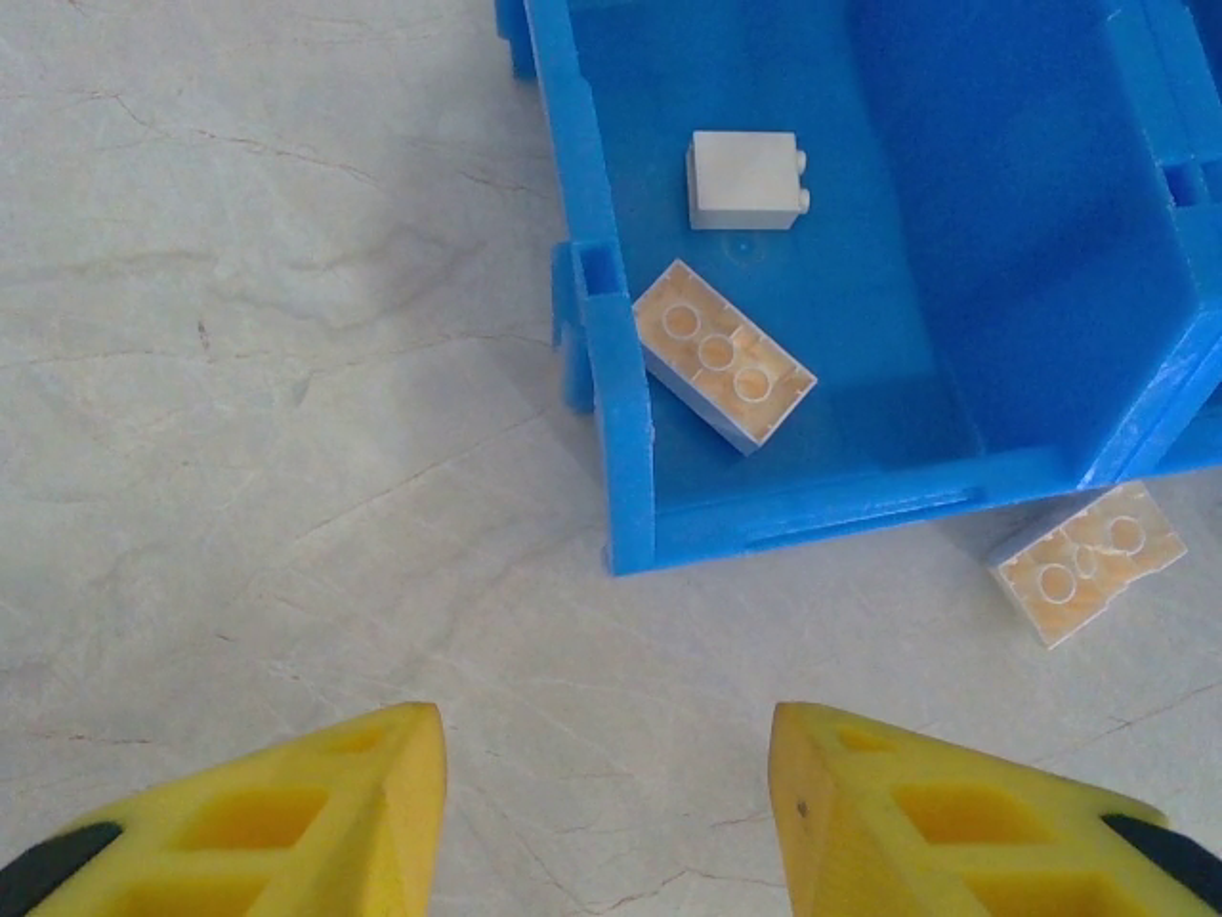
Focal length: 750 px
Q1. Let's figure out how wide the beige lego at [1062, 574] is.
A1. Roughly 3.2 cm

Q2. For this image, determine the depth of the beige lego at [1062, 574].
A2. Roughly 25.2 cm

Q3. What's the camera depth reading for the blue bin?
A3. Roughly 24.3 cm

